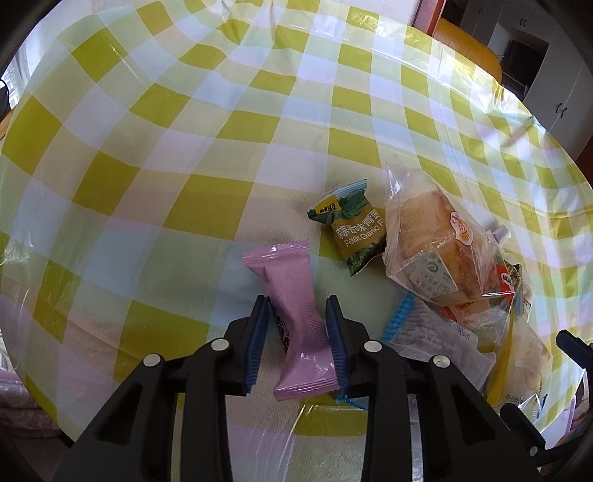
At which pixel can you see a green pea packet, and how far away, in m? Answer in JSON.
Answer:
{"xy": [352, 230], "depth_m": 0.140}

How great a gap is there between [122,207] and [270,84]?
0.24 metres

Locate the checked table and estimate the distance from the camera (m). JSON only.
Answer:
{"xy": [148, 148], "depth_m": 0.173}

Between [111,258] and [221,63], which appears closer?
[111,258]

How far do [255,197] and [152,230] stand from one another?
81mm

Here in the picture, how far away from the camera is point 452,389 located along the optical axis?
5.1 cm

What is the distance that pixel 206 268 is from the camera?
13.4 centimetres

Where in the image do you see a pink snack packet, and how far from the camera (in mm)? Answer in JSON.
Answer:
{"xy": [292, 315], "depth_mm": 107}

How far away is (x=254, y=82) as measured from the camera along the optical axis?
24.6cm

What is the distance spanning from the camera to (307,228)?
0.518ft

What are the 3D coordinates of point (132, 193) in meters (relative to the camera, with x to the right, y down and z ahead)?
(-0.139, -0.045, 0.152)

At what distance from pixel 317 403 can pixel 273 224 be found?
11.8 cm

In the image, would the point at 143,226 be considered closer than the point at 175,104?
Yes

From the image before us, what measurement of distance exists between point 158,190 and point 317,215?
12.9 cm

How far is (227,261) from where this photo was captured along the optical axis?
0.454ft

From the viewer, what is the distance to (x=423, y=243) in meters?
0.10

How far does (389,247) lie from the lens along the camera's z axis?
0.347ft

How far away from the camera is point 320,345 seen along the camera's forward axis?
101 mm

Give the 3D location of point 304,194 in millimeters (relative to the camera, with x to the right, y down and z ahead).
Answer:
(5, -40, 175)

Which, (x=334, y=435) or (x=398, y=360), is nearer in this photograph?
(x=398, y=360)
